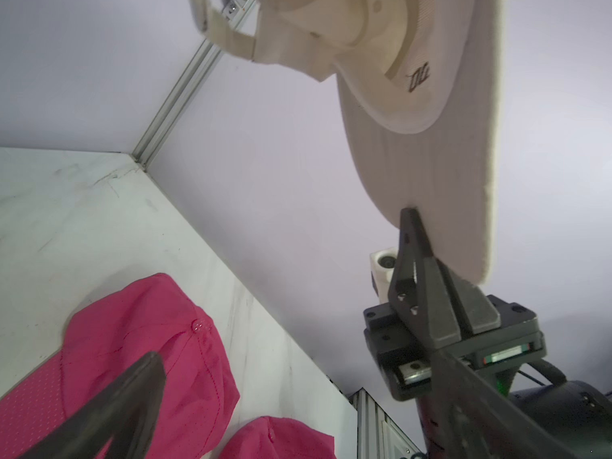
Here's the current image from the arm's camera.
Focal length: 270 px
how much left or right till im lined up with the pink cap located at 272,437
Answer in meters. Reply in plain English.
The arm's lateral step to align the jaws with the pink cap located at 272,437 is 0.036 meters to the left.
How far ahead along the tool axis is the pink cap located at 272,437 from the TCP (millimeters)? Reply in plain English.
Looking down the gripper's axis, the fingertips are behind the pink cap located at 272,437 by 131 millimeters.
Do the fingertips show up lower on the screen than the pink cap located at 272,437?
No.
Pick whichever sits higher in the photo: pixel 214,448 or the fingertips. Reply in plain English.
In the photo, the fingertips appear higher than pixel 214,448.
